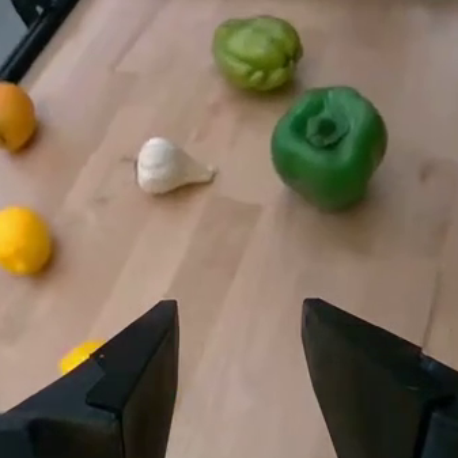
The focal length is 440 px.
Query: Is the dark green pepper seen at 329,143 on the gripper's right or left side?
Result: right
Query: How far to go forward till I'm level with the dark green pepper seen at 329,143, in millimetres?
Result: 207 millimetres
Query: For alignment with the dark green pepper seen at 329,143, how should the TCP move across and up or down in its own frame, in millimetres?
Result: 79 millimetres right / 21 millimetres up
